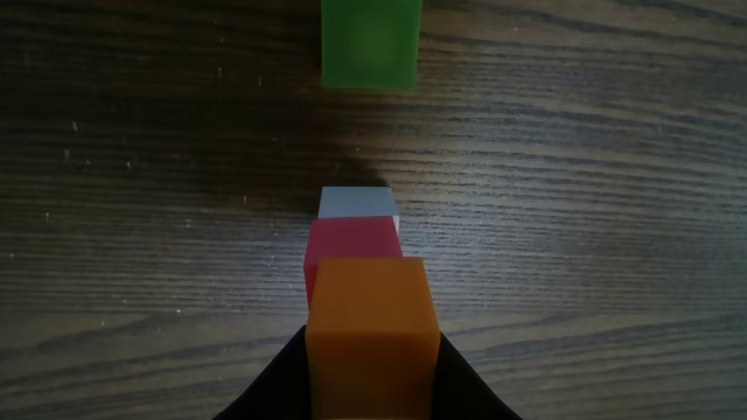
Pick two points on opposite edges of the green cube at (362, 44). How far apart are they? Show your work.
Physical size ≈ 2.5 cm
Opposite edges: (322, 44), (417, 44)
Size in the image = 417 - 322 = 95 px
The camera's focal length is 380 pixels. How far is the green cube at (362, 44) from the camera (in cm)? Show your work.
Depth = focal length * physical size / size in the image = 380 * 2.5 / 95 = 10.0 cm
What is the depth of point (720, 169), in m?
0.149
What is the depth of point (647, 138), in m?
0.142
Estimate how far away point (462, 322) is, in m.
0.171
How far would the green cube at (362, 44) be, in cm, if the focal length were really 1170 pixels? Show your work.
Depth = focal length * physical size / size in the image = 1170 * 2.5 / 95 = 30.8 cm
